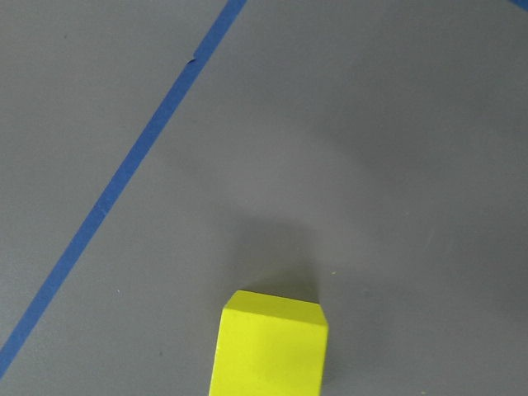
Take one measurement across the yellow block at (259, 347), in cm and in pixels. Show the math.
Physical size ≈ 5.0 cm
Edge pixels: (217, 341), (323, 356)
Size in pixels = √((323 − 217)² + (356 − 341)²) = 107 px
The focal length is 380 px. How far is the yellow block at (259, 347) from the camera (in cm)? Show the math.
Depth = focal length × physical size ÷ size in pixels = 380 × 5.0 ÷ 107 = 17.8 cm
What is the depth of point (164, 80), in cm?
24.1
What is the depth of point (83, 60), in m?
0.245
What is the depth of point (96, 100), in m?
0.243
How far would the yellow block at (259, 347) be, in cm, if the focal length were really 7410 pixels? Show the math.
Depth = focal length × physical size ÷ size in pixels = 7410 × 5.0 ÷ 107 = 346.3 cm
